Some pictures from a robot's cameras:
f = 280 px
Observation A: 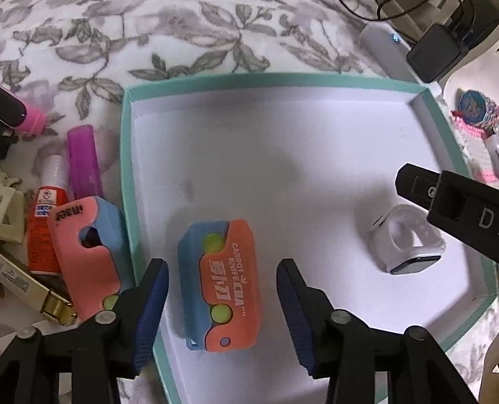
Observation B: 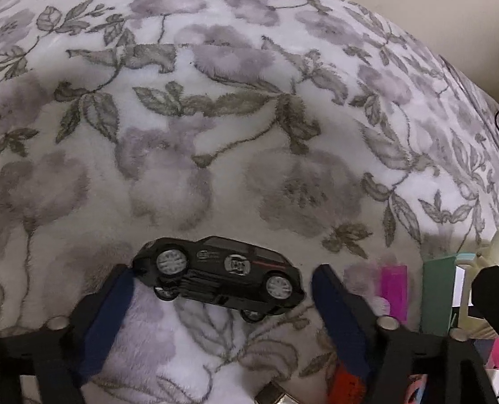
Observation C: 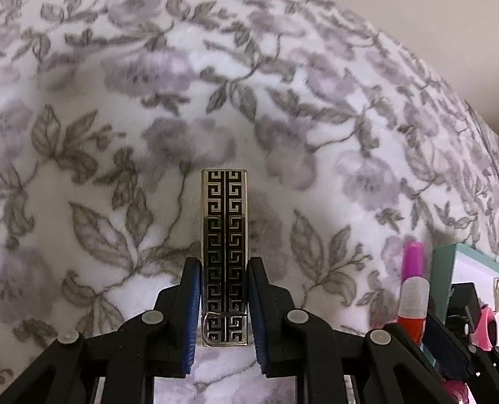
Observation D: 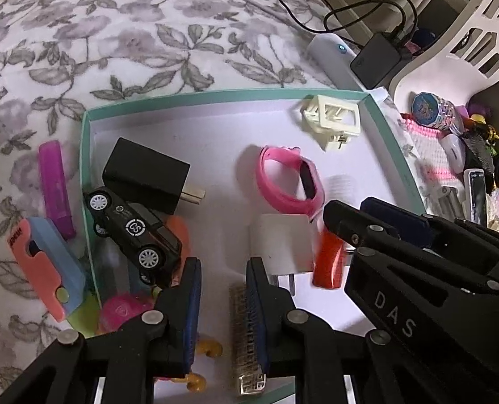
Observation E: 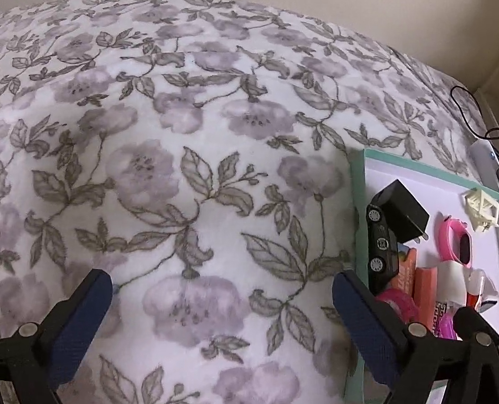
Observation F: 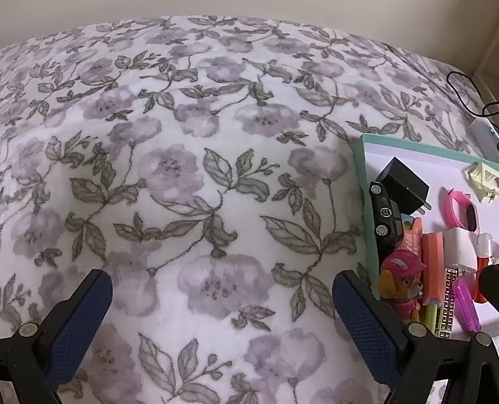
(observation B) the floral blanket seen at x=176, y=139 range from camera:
0.147 m.
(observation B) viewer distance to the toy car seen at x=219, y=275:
0.103 m.
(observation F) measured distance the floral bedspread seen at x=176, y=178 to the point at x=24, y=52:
0.568 m.
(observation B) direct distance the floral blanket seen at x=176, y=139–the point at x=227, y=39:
0.100 m.
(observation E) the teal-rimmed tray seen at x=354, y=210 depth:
0.251 m.
